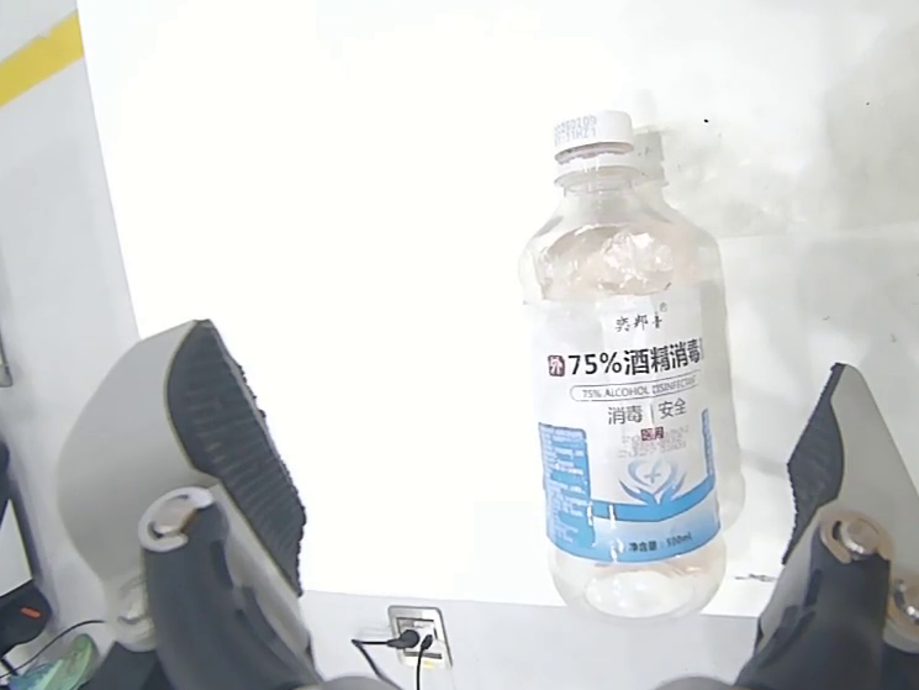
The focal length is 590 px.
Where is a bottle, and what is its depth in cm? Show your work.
Position in the image: (616, 279)
Endpoints: (609, 111), (645, 617)
Size in pixels = sqrt((645 - 609)**2 + (617 - 111)**2) = 507 px
Real size ~ 17.3 cm
Distance = focal length * real size / size in pixels = 590 * 17.3 / 507 = 20.1 cm
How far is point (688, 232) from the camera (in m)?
0.21
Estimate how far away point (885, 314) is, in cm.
21.4
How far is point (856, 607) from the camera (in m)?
0.08
